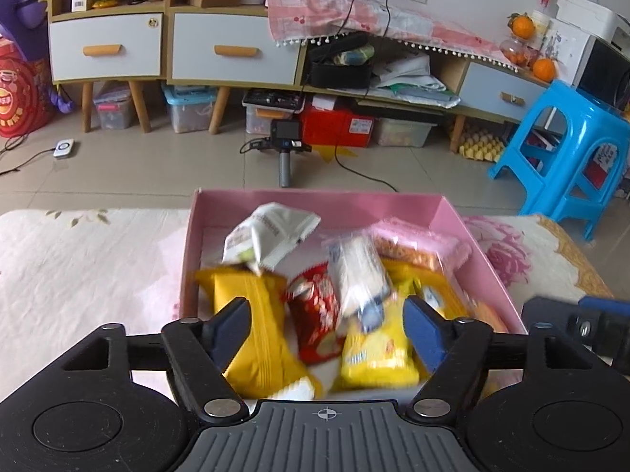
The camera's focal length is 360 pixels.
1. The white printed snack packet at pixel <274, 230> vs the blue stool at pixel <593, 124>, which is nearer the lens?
The white printed snack packet is closest.
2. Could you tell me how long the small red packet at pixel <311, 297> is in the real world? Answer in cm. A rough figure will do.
7 centimetres or so.
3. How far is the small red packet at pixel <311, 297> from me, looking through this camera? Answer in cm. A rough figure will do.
25 centimetres or so.
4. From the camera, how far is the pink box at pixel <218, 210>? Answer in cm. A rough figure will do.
The depth is 31 centimetres.
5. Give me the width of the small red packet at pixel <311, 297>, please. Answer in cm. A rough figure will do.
Best guess: 3 centimetres.
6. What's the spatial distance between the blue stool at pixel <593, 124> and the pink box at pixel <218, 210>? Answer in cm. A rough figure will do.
It's about 105 centimetres.
